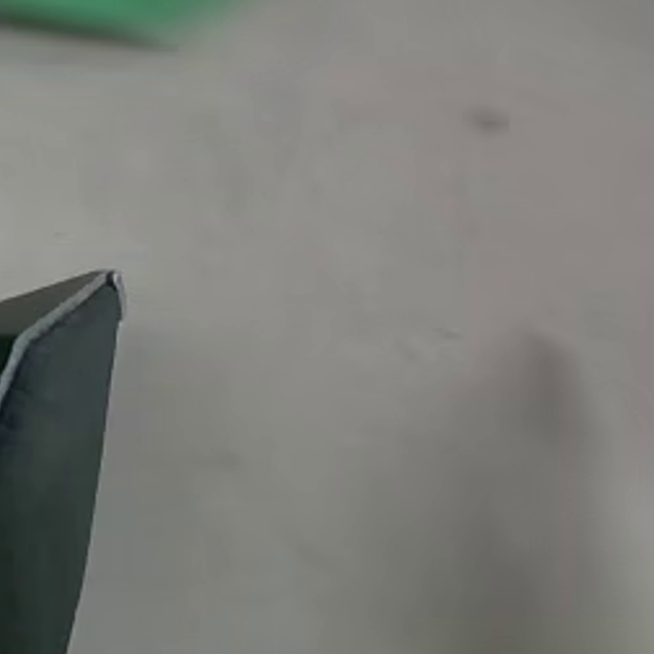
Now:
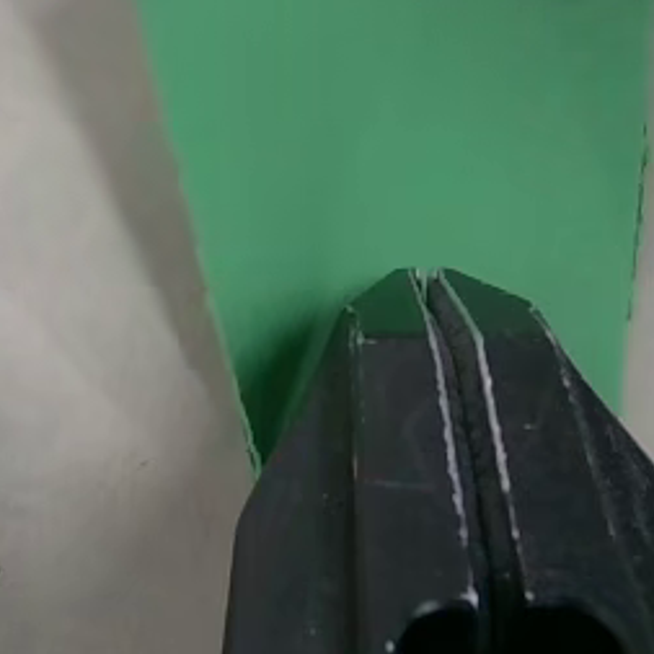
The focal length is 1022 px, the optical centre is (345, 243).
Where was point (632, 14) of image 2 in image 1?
out of view
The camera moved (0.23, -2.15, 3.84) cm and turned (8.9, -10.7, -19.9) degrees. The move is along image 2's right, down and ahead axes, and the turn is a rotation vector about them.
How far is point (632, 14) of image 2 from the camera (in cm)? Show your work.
Match in image 1: out of view, so can't triangulate
Estimated depth ≈ 14.0 cm
